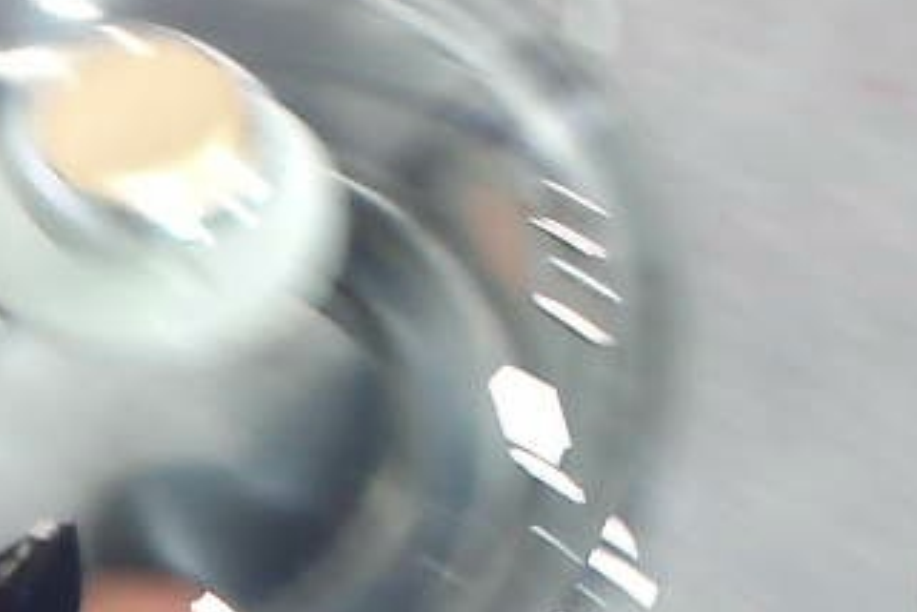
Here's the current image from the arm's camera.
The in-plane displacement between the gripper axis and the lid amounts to 6.7 cm to the left and 0.3 cm up.
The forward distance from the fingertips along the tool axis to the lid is 12.1 cm.
